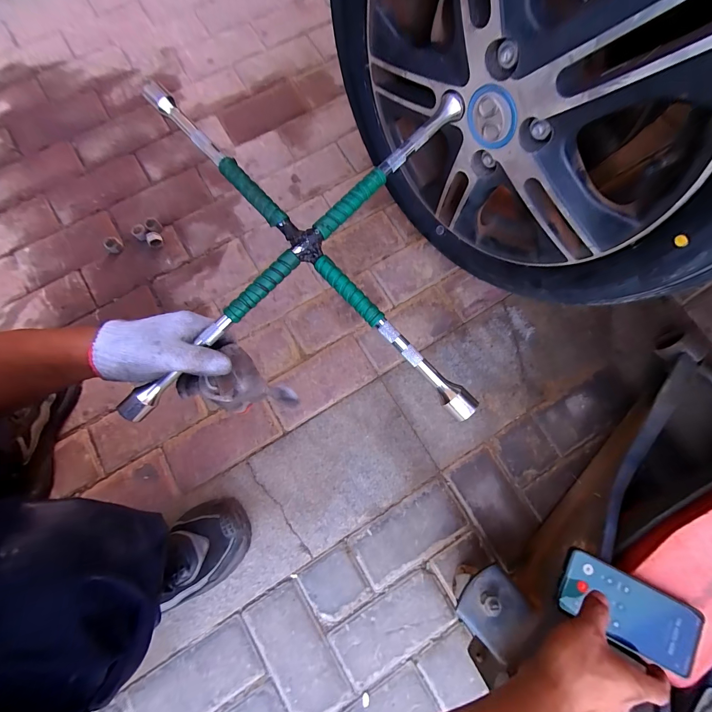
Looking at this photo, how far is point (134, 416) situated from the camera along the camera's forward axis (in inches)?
12.42

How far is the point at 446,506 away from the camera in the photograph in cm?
53.9

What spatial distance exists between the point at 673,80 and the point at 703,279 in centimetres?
17.6

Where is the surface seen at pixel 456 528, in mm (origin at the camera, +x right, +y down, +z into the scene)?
(172, 294, 533)

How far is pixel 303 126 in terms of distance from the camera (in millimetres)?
705

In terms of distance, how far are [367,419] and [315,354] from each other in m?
0.156

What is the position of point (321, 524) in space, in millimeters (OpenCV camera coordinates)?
(-57, 287, 537)

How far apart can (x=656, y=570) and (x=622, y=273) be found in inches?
14.40

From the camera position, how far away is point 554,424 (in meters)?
0.575

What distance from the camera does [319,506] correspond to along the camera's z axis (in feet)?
1.780

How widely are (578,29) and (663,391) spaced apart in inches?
21.05

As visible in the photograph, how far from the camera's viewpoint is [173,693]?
1.588ft

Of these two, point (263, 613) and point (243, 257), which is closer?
point (263, 613)

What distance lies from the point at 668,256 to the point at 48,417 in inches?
34.12

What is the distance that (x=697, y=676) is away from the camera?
36.9cm

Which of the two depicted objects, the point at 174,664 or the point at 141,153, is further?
the point at 141,153

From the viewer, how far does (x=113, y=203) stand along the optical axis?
64.8cm

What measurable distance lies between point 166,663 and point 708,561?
2.521ft

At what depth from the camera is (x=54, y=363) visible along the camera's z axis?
293 millimetres

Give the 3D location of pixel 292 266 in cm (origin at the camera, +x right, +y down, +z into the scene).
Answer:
(-6.6, -9.4, 33.2)
